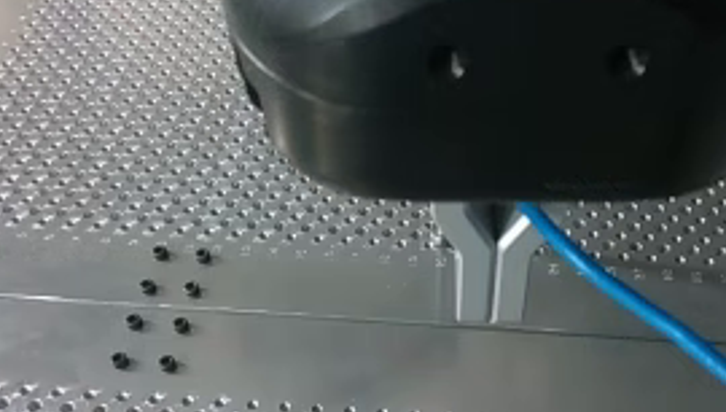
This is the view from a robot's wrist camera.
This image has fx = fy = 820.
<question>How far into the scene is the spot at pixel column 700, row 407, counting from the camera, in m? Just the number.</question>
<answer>0.482</answer>
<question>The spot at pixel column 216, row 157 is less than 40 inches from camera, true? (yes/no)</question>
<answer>yes</answer>
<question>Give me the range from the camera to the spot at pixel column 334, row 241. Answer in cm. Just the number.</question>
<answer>59.2</answer>
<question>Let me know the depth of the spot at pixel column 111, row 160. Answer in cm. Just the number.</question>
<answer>66.1</answer>
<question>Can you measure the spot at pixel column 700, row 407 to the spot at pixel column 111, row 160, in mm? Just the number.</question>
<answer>468</answer>
